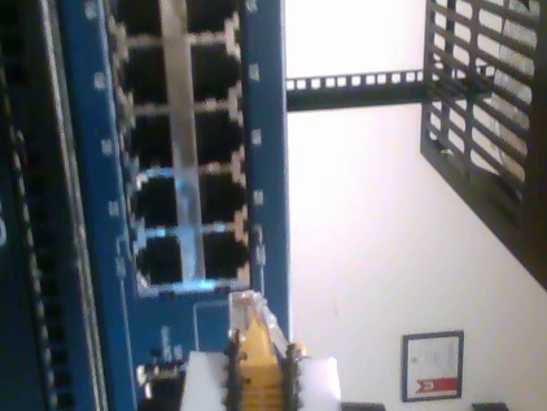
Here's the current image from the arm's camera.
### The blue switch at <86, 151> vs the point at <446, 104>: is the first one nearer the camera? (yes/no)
Yes.

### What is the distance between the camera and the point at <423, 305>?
About 168.4 inches.

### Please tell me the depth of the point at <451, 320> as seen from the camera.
171.9 inches.

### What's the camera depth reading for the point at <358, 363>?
It's 178.0 inches away.

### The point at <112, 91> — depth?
Approximately 6.3 inches.

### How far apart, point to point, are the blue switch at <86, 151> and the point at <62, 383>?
Roughly 2.1 inches in a straight line.

